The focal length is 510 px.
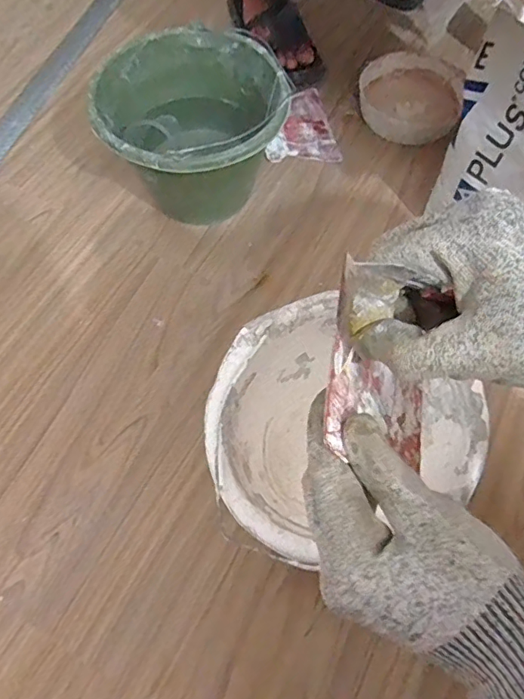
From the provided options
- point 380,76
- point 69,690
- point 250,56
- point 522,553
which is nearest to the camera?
point 69,690

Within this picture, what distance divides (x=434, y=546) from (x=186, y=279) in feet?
1.854

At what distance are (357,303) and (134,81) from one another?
2.010 feet

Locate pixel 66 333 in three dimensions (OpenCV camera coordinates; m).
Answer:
(-0.263, -0.022, 0.689)

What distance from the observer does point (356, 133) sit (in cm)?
86.8

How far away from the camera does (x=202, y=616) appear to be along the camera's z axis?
539 mm

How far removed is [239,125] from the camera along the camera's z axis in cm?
76.2

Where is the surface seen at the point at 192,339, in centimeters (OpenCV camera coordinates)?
(-9.4, -1.4, 68.5)

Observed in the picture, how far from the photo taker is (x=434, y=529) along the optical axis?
0.230 meters

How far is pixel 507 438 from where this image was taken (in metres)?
0.611

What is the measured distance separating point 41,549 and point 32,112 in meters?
0.721

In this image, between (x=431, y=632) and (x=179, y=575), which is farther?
(x=179, y=575)

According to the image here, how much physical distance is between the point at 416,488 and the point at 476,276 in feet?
0.328

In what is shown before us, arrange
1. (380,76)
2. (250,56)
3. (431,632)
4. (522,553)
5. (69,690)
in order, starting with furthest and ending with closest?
(380,76)
(250,56)
(522,553)
(69,690)
(431,632)

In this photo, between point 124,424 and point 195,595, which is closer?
point 195,595

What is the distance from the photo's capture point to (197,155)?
23.43 inches

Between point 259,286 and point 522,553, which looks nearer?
point 522,553

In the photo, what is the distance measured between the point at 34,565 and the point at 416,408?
46.7cm

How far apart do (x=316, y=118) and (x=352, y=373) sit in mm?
715

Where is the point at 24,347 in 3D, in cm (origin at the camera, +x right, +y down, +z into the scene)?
(-31.7, -0.3, 68.1)

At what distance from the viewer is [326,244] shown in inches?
29.86

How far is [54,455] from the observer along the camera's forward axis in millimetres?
618

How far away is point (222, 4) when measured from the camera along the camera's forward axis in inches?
39.28
